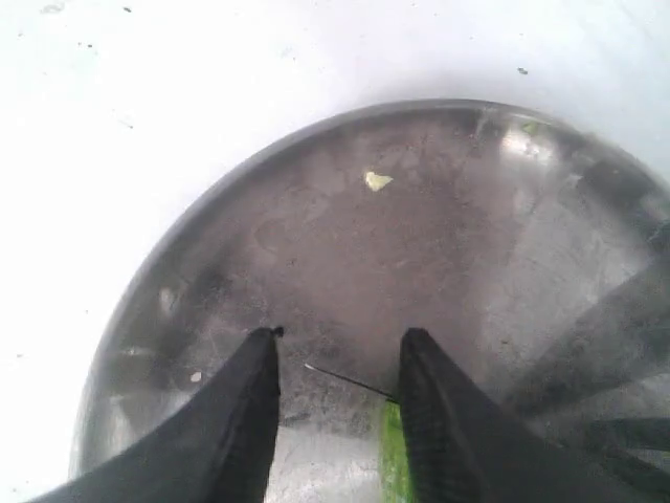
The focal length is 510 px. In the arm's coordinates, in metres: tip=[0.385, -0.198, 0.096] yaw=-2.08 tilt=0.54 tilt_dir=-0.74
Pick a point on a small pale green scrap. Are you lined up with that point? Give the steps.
Small pale green scrap: pixel (375, 180)
Going straight down, the gripper lands at: (309, 346)
Offset right in the image ≈ 0.026 m
Offset up in the image ≈ 0.065 m
Image right, in the arm's axes = (cos(yaw), sin(yaw)) = (cos(-2.08), sin(-2.08)) = (-0.487, -0.873)
Image up, in the arm's axes = (-sin(yaw), cos(yaw)) = (0.873, -0.487)
Move = offset right × image right + offset up × image up = 0.026 × (-0.487, -0.873) + 0.065 × (0.873, -0.487) = (0.044, -0.054) m
Goal = tip + move = (0.385, -0.198) + (0.044, -0.054) = (0.429, -0.252) m
Length of the move = √(0.044² + (-0.054)²) = 0.070 m
Lined up (within 0.02 m)? 0.070 ≥ 0.02, so no
